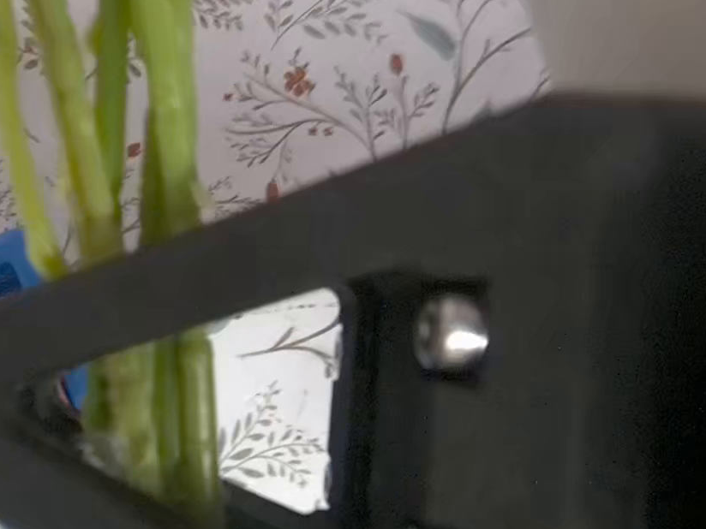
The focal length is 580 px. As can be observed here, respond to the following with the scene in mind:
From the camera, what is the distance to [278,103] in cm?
26.2

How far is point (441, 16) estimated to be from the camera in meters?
0.304

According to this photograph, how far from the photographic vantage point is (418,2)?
30.2 cm

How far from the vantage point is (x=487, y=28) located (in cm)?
31.0

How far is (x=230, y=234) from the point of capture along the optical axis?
0.061m

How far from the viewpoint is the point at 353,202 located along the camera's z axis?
0.200 feet

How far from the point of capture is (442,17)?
304 millimetres

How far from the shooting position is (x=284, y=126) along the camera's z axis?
0.260m

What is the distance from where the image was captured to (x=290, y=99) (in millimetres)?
265
